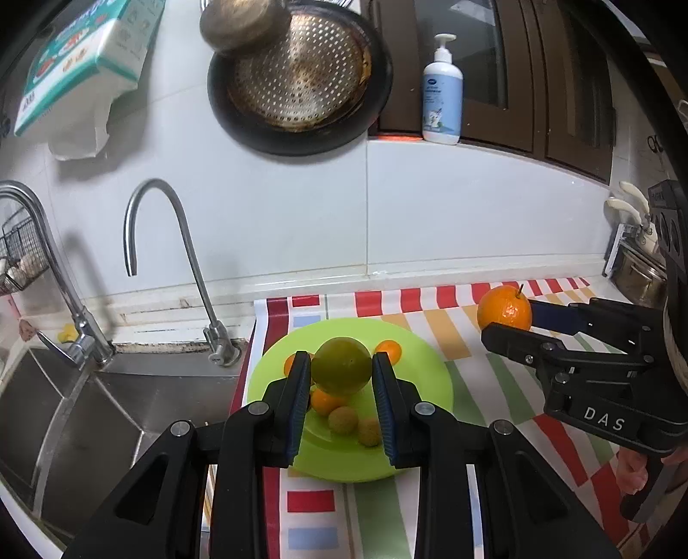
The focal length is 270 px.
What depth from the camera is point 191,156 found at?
0.283 meters

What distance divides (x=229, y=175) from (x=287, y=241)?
12.8 cm

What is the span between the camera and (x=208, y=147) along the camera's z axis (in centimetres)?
28.2

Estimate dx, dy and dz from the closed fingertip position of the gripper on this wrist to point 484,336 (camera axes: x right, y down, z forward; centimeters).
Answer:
(8.8, -0.7, 1.3)

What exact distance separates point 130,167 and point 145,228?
10.3 cm

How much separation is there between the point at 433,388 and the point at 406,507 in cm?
13.2

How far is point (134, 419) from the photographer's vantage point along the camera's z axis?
0.814ft

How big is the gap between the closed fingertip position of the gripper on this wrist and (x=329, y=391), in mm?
18

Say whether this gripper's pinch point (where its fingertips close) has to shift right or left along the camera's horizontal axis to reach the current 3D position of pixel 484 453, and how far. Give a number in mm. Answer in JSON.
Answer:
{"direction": "right", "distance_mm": 43}

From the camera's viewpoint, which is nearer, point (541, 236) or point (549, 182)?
point (549, 182)

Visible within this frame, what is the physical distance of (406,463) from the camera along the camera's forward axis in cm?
6.6

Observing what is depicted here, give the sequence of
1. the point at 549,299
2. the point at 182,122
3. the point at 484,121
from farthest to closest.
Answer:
the point at 549,299 > the point at 484,121 > the point at 182,122

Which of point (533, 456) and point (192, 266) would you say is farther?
point (192, 266)

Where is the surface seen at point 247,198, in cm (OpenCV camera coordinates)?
(-12.8, -12.8, 33.1)

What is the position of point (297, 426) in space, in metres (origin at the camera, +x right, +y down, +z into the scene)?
(-0.014, 0.045, 0.079)

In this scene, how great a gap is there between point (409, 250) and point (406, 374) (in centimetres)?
19.9

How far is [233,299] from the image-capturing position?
396 mm

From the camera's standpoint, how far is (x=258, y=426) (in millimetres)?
70

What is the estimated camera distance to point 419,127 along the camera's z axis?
35.5cm

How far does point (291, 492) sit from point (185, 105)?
1.511ft

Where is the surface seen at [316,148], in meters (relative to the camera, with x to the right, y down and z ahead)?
(-0.030, -0.177, 0.292)

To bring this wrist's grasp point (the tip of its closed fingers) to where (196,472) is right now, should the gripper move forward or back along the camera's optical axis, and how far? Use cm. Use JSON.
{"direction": "back", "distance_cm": 7.8}

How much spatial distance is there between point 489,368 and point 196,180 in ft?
1.535

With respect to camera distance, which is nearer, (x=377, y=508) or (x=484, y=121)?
(x=377, y=508)

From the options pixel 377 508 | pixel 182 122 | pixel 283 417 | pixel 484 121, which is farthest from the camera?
pixel 484 121

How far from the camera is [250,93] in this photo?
222mm

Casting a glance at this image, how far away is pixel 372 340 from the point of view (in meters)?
0.336
